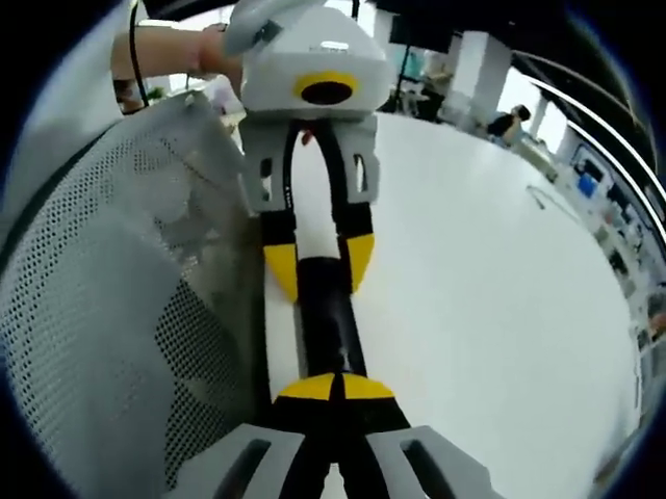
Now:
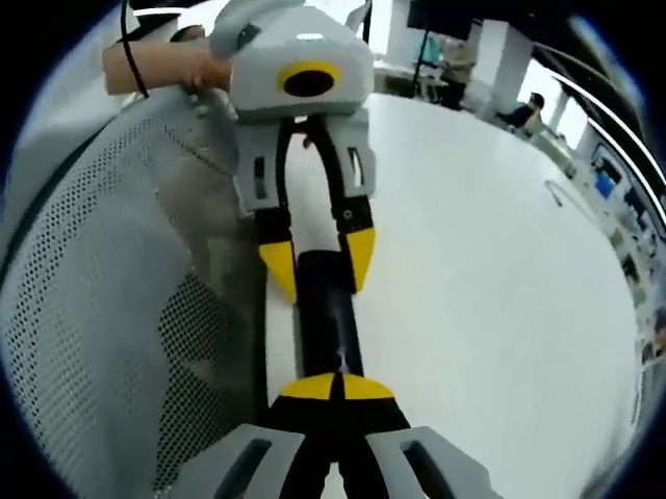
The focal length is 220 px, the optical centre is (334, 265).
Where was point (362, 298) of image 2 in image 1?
[359, 300]
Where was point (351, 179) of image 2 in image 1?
[354, 185]
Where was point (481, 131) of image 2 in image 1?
[463, 142]
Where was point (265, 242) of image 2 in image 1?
[270, 244]
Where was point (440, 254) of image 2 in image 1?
[432, 256]
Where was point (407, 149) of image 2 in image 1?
[393, 161]
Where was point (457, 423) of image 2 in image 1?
[465, 414]
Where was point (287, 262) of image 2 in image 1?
[291, 263]
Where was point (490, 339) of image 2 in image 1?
[486, 332]
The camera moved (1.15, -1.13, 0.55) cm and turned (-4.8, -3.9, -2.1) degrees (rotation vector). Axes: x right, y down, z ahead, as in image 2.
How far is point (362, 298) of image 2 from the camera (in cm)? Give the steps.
In image 1: (359, 300)
Lens distortion: small
Corrected for the turn = (359, 300) rotated by (4.8, 3.9, 2.1) degrees = (373, 283)
Shift in y = 283 - 298 = -15 px
Pixels from centre = 283 - 265 = 18 px
Depth = (focal length * move down - pixels from centre * move ahead) / shift = (220 * (-1.13) - 18 * 0.55) / (-15) = (-248.6 - 9.9) / (-15) = -258.5 / (-15) = 17.2 cm
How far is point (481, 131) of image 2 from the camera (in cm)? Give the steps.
In image 1: (463, 142)
Lens distortion: too large to triangulate
Depth ≈ 45.9 cm
